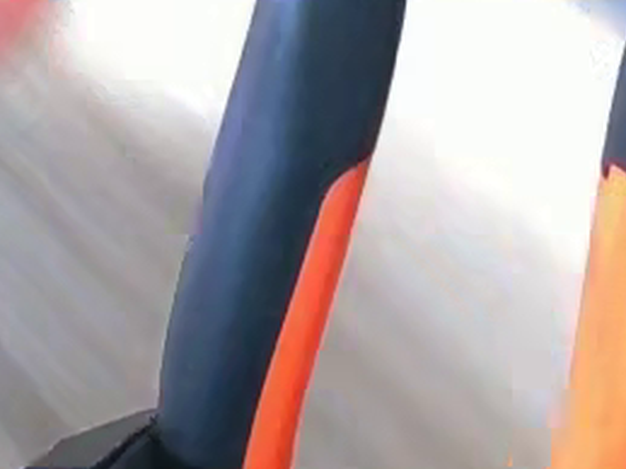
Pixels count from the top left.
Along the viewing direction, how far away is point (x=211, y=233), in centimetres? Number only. 8.2
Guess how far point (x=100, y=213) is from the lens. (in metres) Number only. 0.256
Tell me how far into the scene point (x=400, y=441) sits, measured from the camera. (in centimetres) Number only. 20.9
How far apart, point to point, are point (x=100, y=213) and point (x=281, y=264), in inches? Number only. 7.3
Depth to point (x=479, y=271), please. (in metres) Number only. 0.227
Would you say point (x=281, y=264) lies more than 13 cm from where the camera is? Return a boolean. False
